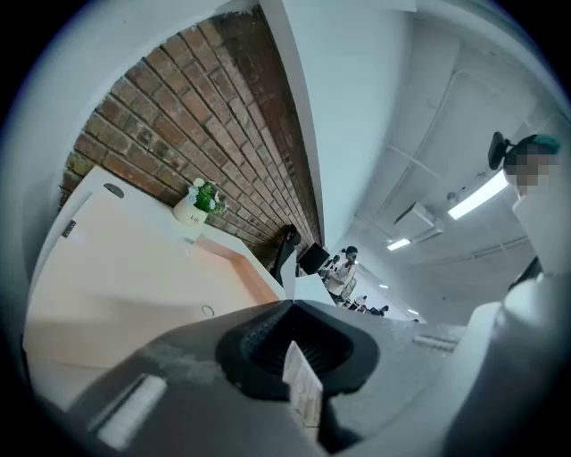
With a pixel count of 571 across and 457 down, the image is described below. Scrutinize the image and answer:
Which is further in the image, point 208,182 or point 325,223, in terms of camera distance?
point 325,223

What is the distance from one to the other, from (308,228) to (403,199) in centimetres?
211.9

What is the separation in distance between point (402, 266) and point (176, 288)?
16.955 ft

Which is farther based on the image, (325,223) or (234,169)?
(325,223)

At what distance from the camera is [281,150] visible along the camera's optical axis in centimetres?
65.8

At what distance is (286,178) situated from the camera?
32.92 inches

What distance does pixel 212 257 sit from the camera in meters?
0.410

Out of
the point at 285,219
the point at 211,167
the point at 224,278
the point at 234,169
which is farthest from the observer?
the point at 285,219

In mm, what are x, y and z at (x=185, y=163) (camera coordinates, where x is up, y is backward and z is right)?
(235, -377, -362)

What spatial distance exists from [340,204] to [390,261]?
3.567m

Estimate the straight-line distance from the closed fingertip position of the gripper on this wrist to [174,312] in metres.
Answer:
0.221

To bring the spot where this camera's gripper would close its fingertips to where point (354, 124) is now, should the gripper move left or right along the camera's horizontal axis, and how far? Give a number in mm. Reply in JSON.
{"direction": "right", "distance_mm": 434}

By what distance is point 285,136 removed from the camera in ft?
1.993

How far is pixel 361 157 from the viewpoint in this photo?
117.8 centimetres

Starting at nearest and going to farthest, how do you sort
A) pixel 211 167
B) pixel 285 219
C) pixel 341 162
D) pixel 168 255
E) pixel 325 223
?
pixel 168 255 < pixel 211 167 < pixel 341 162 < pixel 285 219 < pixel 325 223

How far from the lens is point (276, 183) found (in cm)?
79.9

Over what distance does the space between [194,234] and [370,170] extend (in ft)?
7.568

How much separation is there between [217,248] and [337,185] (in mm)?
1117

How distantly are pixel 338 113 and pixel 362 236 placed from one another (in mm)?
4222

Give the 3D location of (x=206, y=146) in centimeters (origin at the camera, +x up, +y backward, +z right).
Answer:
(30.2, -39.6, -29.4)

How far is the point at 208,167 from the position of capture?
0.451 metres

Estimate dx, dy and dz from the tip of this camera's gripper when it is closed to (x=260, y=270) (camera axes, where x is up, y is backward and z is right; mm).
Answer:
(-151, -549, -146)

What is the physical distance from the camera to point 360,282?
13.925 feet

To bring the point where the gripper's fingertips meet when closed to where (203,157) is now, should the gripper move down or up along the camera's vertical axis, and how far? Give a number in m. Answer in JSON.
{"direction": "up", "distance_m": 0.323}

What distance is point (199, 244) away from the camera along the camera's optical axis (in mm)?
375

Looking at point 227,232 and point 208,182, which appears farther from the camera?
point 227,232

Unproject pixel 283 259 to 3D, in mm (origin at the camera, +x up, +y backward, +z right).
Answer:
(-245, -1130, -43)
